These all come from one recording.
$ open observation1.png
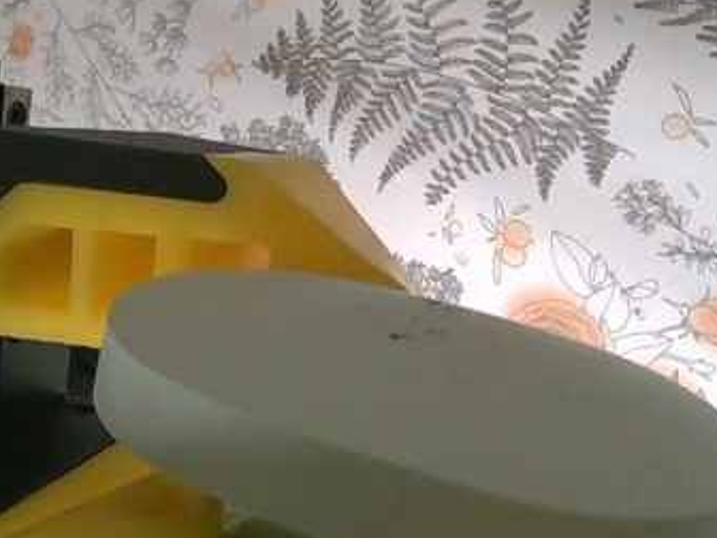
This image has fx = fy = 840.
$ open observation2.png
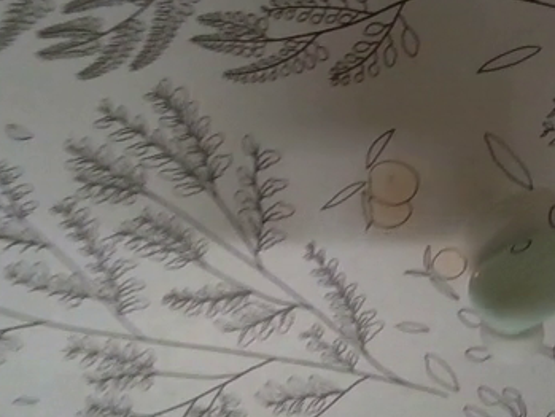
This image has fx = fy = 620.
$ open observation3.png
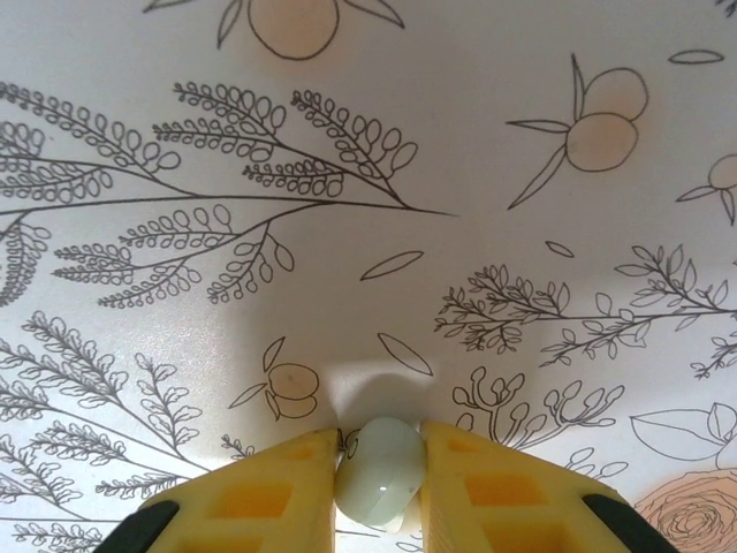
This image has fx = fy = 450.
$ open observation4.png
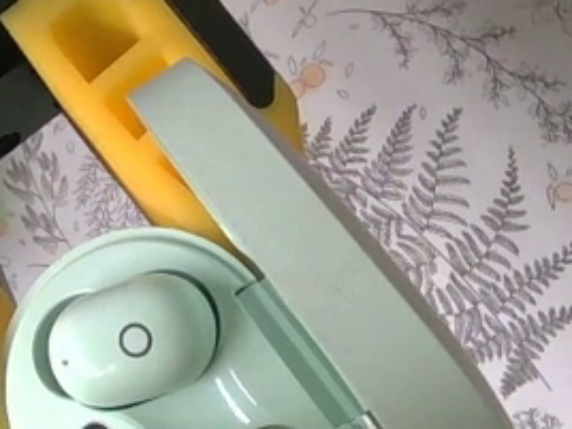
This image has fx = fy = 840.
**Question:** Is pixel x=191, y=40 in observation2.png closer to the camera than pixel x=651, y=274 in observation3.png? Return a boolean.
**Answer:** false

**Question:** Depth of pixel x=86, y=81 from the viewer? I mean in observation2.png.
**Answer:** 113 millimetres

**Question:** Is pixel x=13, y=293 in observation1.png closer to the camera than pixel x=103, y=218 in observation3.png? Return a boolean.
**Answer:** false

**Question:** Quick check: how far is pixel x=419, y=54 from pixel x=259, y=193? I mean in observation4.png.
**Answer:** 324 millimetres

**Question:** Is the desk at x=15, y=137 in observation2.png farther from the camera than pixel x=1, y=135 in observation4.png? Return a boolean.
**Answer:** false

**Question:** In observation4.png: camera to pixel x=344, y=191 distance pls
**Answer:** 377 millimetres

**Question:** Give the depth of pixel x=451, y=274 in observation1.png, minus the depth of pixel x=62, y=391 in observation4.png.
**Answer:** 227 millimetres

